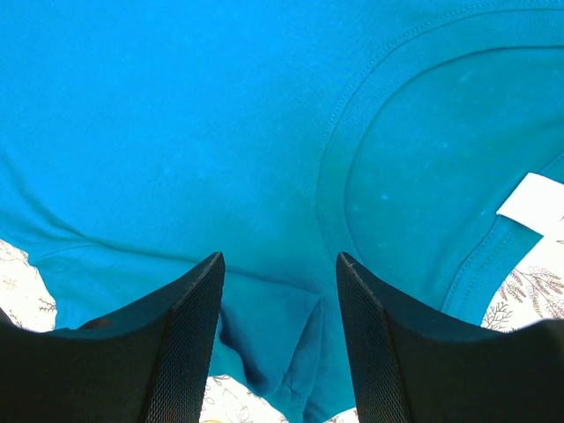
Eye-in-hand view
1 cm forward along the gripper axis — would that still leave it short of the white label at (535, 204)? Yep
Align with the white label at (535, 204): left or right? Right
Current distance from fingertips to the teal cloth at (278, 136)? 7.9 cm
